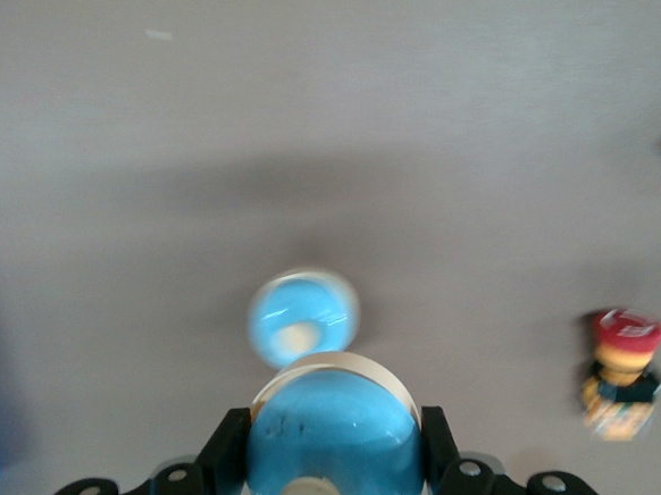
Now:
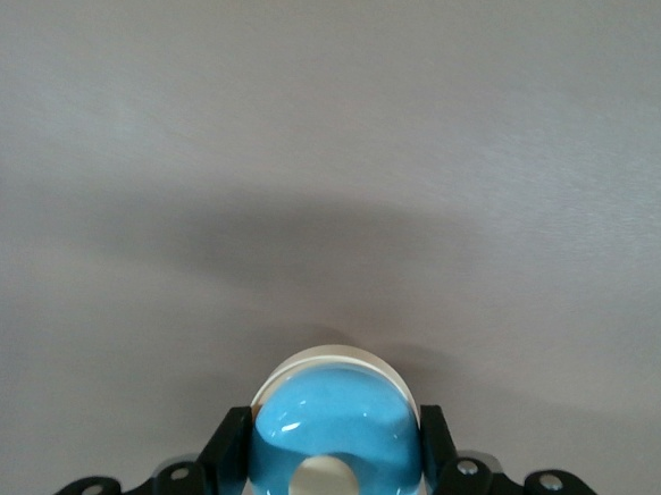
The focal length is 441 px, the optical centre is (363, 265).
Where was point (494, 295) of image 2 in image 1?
[327, 216]
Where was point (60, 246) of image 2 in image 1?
[40, 270]
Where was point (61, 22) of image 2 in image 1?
out of view
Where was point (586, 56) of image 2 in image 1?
[329, 35]
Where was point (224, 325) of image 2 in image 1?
[165, 288]
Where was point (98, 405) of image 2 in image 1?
[107, 365]
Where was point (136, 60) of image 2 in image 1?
[36, 129]
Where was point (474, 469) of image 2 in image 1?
on the gripper
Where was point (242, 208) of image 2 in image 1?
[146, 208]
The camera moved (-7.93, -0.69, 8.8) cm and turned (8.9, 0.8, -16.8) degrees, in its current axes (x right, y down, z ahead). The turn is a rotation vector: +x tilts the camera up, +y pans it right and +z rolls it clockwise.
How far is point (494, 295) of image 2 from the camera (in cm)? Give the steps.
In image 1: (327, 216)
Lens distortion: small
With the camera's turn undone = (327, 216) rotated by (-8.9, -0.8, 16.8) degrees = (327, 275)
Disparity in x = 327 - 494 = -167 px
Pixels from centre = 327 - 363 = -36 px
Depth = (focal length * move right - pixels from centre * move ahead) / disparity = (441 * (-7.93) - (-36) * 8.8) / (-167) = (-3497.13 - (-316.8)) / (-167) = -3180.33 / (-167) = 19.0 cm
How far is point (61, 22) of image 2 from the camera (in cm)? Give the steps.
In image 1: out of view, so can't triangulate
Estimated depth ≈ 19.4 cm
